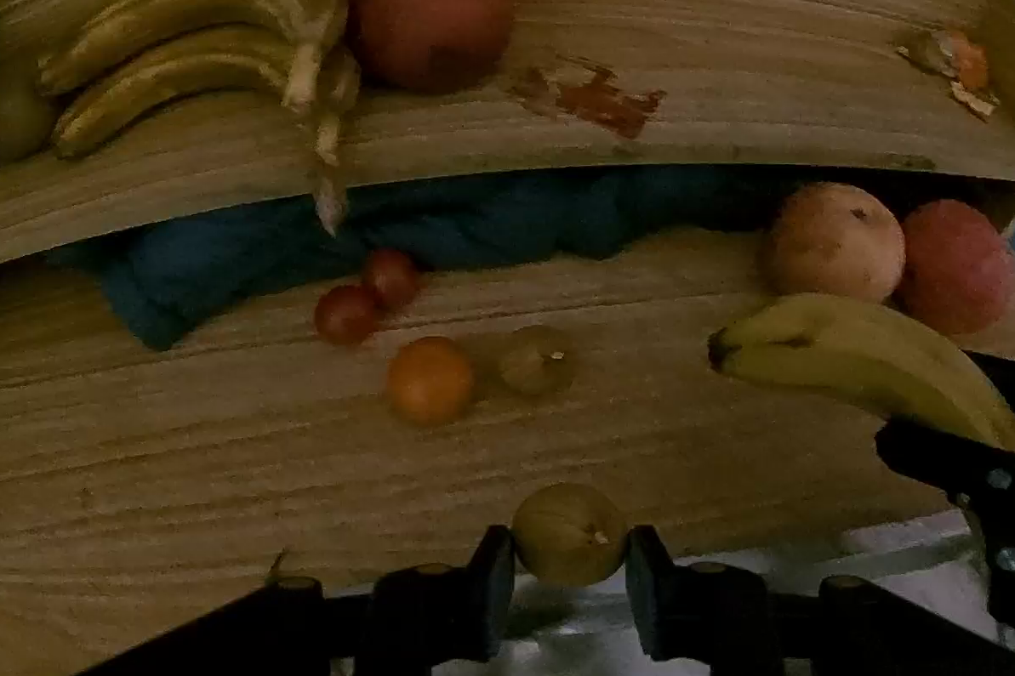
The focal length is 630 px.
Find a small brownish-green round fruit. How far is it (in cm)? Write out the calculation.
Pixel: (569, 535)
Edge pixels: (529, 495), (610, 576)
Apparent span = √((610 - 529)² + (576 - 495)²) = 115 px
Real span ≈ 2.8 cm
Depth = focal length × real span / apparent span = 630 × 2.8 / 115 = 15.3 cm
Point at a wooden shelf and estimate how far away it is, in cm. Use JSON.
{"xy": [650, 23], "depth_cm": 27.7}
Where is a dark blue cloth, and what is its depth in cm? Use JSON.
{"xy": [395, 235], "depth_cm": 25.4}
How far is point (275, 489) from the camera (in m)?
0.219
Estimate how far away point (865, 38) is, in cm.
30.2
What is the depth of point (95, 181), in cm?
20.0
